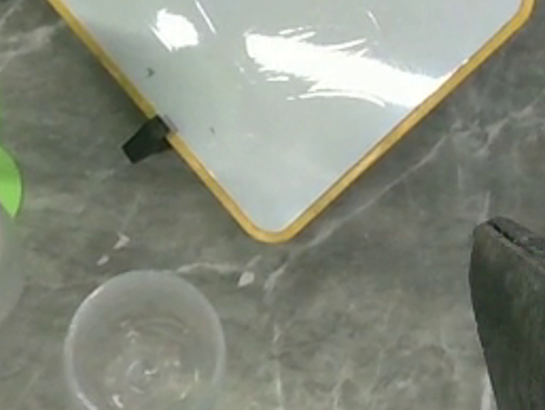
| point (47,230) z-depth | 495 mm. |
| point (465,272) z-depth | 529 mm. |
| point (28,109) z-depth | 515 mm. |
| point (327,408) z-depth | 491 mm. |
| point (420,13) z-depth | 450 mm. |
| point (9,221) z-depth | 338 mm. |
